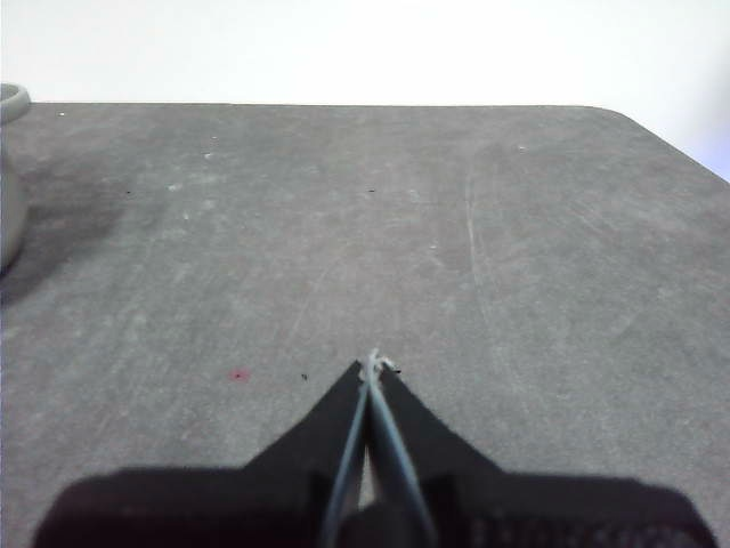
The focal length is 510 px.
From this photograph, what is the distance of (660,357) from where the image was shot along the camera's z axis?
0.314 metres

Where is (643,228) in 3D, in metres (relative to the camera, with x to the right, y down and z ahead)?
(0.235, -0.038, 0.450)

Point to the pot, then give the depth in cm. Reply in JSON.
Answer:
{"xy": [9, 171], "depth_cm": 35.3}

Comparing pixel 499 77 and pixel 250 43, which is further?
pixel 499 77

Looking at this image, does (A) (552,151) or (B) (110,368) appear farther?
(A) (552,151)

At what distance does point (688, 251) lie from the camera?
42.0cm

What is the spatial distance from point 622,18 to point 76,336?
2.395ft

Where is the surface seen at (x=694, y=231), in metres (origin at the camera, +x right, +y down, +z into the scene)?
(0.278, -0.036, 0.449)

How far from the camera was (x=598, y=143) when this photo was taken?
0.635 metres

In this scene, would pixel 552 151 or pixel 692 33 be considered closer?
pixel 552 151

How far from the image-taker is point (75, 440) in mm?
251

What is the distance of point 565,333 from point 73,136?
0.572 metres

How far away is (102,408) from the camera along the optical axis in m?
0.268

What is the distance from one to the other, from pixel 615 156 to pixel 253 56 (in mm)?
470

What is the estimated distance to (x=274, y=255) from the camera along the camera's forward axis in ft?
1.296

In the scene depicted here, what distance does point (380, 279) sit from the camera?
373mm

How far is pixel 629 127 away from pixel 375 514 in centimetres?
74.0

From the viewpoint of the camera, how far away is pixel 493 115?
720 millimetres
